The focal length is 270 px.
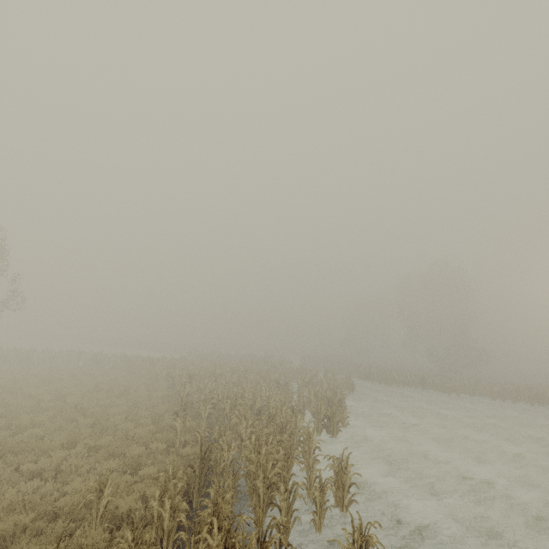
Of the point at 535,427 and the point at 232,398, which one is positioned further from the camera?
the point at 535,427

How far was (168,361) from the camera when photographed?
28234 millimetres

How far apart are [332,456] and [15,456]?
10.8 metres

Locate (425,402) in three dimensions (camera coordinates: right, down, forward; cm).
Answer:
(1380, 1169, 2502)

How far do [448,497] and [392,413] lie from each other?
11224 mm

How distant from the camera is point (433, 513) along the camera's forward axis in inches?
344

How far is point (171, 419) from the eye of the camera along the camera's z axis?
13.8 meters

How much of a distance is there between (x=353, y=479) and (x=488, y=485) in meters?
5.57

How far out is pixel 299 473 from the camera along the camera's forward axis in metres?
10.4

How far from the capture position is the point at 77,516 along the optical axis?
684cm

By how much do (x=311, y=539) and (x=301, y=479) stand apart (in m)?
2.97

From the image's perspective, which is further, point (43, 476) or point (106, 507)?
point (43, 476)

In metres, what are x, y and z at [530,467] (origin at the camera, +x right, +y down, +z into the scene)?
(12.08, 9.09, 12.95)

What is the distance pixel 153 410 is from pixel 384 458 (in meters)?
12.2

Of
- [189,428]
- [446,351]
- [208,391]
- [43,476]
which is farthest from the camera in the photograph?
[446,351]

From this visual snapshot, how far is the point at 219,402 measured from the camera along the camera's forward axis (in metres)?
14.3

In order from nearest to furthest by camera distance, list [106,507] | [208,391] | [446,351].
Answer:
[106,507] → [208,391] → [446,351]

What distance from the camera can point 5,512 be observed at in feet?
21.8

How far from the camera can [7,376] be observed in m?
21.3

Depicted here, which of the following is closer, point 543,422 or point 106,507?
point 106,507
